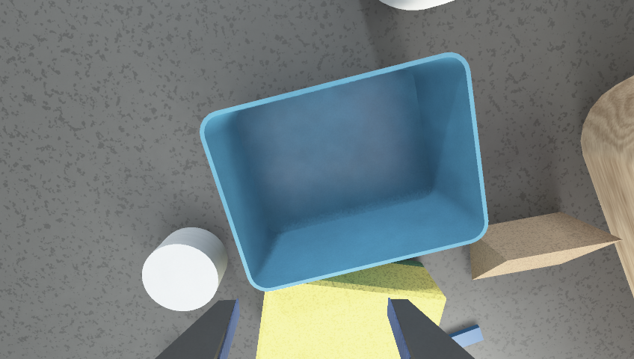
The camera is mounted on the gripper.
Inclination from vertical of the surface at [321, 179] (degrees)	90
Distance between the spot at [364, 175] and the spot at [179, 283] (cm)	12.1
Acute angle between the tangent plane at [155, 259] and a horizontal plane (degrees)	0
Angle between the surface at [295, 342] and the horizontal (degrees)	0
